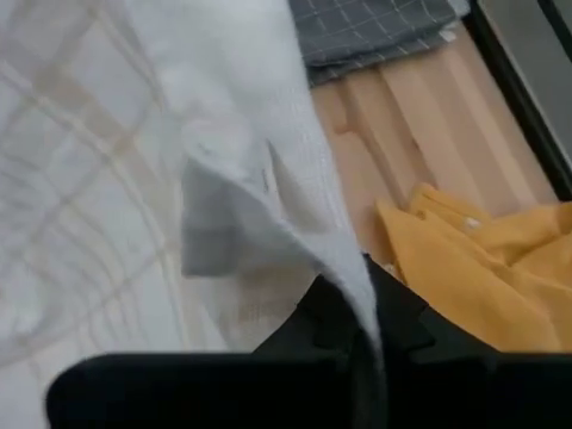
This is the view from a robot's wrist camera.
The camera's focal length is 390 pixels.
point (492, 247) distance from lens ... 388 millimeters
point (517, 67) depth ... 460 millimeters
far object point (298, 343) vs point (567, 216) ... point (567, 216)
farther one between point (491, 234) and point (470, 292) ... point (491, 234)
